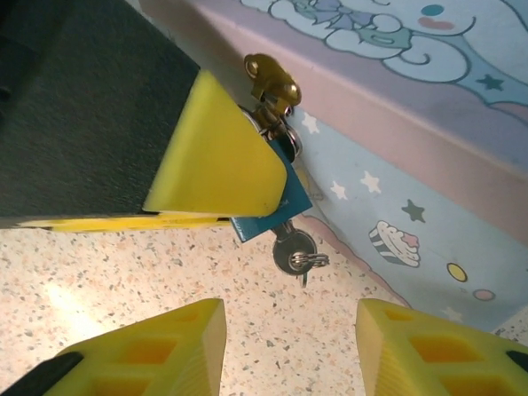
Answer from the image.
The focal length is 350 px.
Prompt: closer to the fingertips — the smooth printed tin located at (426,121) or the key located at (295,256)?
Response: the key

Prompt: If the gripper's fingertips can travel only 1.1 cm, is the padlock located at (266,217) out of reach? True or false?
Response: true

